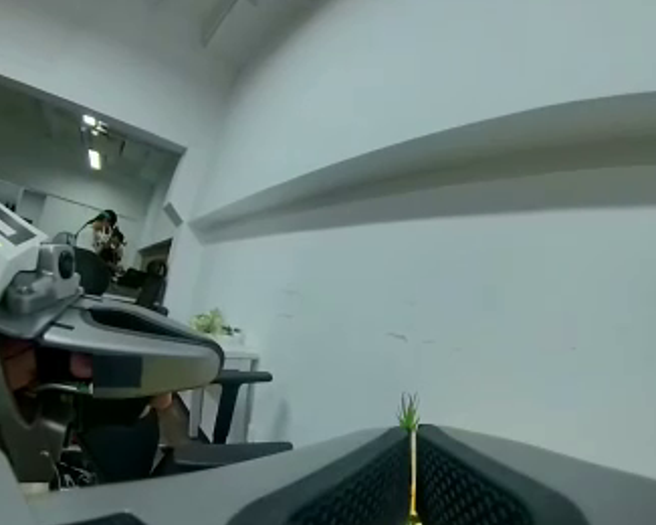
nearer of the spot at pixel (445, 142) and the spot at pixel (313, 122): The spot at pixel (445, 142).
nearer of the spot at pixel (556, 73) and the spot at pixel (247, 380): The spot at pixel (556, 73).
nearer of the spot at pixel (223, 330) and the spot at pixel (200, 63): The spot at pixel (223, 330).
the spot at pixel (445, 142) to the spot at pixel (556, 73) straight line: 309 millimetres.
straight-line distance the spot at pixel (576, 61) to the spot at pixel (247, 380): 1354 millimetres.
